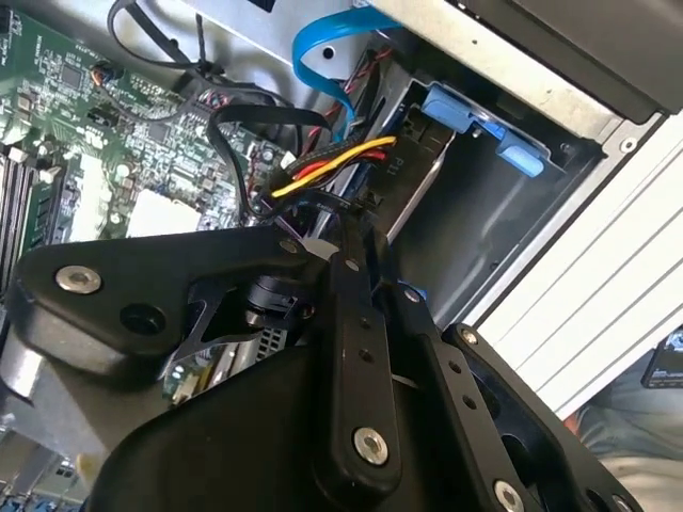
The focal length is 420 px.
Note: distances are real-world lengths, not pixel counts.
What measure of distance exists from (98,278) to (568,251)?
372 millimetres

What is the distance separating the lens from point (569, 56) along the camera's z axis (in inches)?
4.79

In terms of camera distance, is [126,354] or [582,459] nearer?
[126,354]

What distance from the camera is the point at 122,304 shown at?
2.73 inches

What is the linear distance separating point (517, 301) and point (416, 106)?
0.289m

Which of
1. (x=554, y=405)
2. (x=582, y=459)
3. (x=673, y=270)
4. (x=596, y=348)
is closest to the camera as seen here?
(x=582, y=459)

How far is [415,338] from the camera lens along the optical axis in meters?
0.098

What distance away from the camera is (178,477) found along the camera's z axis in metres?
0.055

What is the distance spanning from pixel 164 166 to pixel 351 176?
18.5 cm

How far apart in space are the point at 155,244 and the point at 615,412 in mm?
916

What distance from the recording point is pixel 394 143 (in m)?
0.151

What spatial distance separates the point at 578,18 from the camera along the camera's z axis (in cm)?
11.7

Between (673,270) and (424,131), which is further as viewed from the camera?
(673,270)

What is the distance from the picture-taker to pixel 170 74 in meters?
0.274

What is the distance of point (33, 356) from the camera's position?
65 millimetres

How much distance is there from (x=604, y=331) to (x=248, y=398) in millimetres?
432

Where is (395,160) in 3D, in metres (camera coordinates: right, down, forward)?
(0.020, -0.035, 0.155)

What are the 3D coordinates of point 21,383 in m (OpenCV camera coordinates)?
(-0.052, 0.021, 0.068)

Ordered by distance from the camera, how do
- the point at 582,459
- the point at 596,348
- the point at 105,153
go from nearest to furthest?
1. the point at 582,459
2. the point at 105,153
3. the point at 596,348

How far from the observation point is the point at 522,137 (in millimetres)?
149

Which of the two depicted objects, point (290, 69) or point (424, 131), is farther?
point (290, 69)

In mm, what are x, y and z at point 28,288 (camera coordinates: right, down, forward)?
(-48, 5, 64)

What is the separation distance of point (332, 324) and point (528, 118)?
10.7 cm
